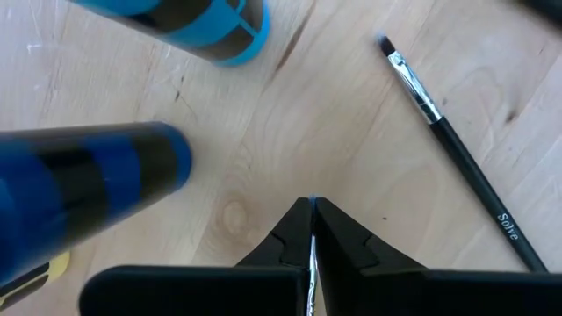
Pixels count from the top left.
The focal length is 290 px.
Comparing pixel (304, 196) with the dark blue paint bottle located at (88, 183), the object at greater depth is pixel (304, 196).
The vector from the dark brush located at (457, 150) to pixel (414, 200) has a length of 2.5 cm.
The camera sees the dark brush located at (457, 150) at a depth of 10.6 cm.
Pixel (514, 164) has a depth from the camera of 10.6 cm.
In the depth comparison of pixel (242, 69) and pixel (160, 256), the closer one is pixel (242, 69).
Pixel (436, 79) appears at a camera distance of 10.4 cm.
